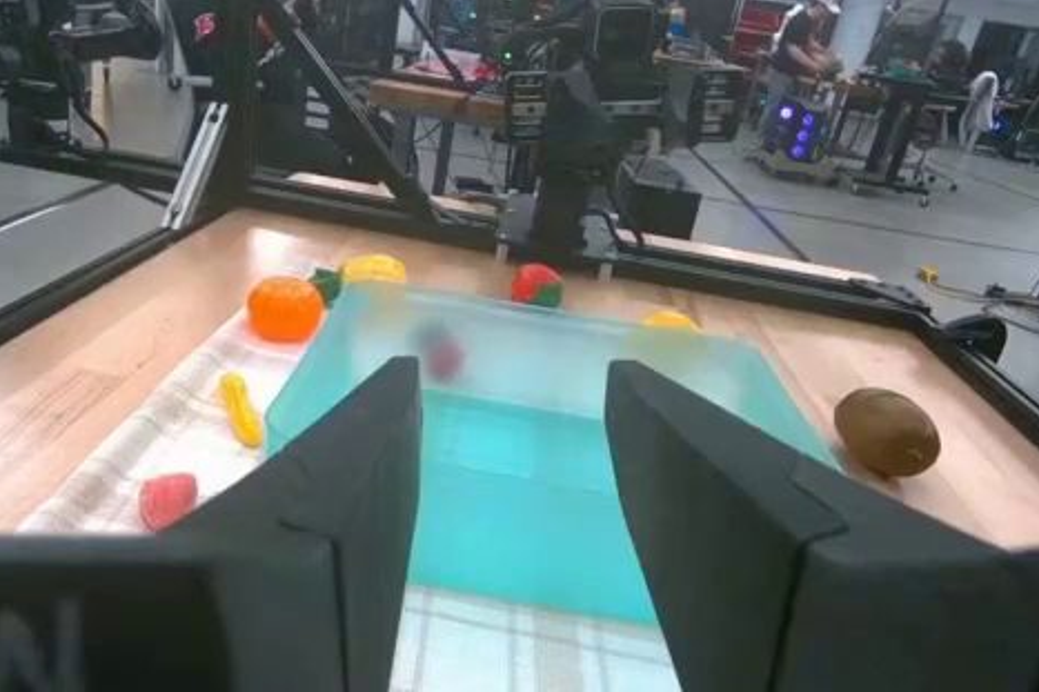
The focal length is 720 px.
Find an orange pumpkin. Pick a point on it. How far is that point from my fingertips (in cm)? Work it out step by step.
Where the fingertips would meet: pixel (506, 413), depth ≈ 10.9 cm
Orange pumpkin: pixel (285, 301), depth ≈ 49.4 cm
Forward = object depth − fingertip depth = 49.4 − 10.9 = 38.5 cm
Right of the fingertips ≈ -11.3 cm
Down from the fingertips ≈ -1.1 cm
Total distance = √(forward² + right² + down²) = √(38.5² + (-11.3)² + (-1.1)²) = 40.1 cm
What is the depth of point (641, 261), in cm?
75.5
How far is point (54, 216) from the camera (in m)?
3.166
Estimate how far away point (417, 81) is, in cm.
210.2
